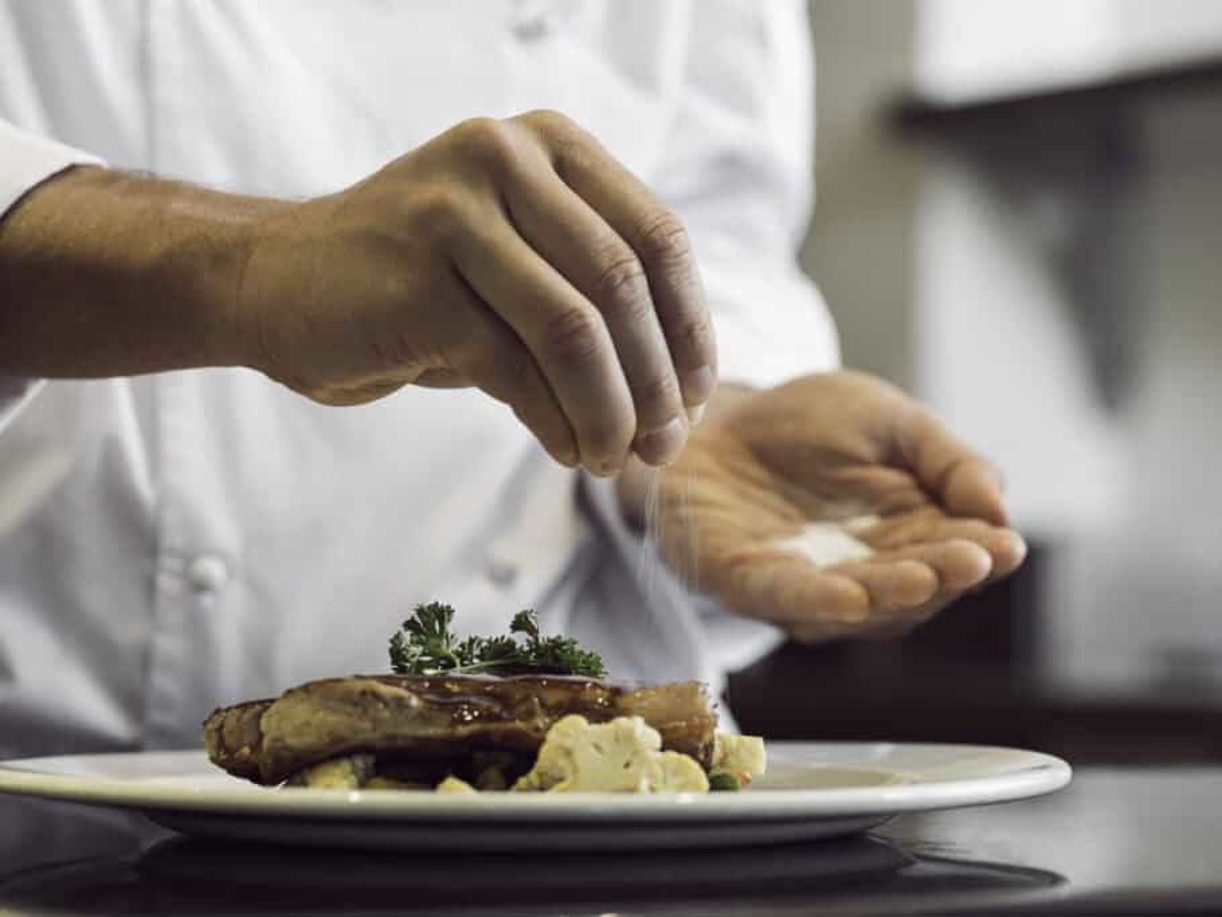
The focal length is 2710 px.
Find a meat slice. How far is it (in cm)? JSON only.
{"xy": [439, 721], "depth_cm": 70.7}
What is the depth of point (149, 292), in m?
0.78
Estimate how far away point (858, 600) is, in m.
0.91
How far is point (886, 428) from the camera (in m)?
1.01
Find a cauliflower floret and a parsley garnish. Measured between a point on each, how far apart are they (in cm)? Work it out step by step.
Cauliflower floret: at (610, 760), depth: about 69.0 cm
Parsley garnish: at (484, 651), depth: about 78.3 cm
Difference across the image: about 4.4 cm
Depth difference = 78.3 - 69.0 = 9.3 cm
Total distance = sqrt(difference across the image^2 + depth difference^2) = sqrt(4.4^2 + 9.3^2) = 10.3 cm
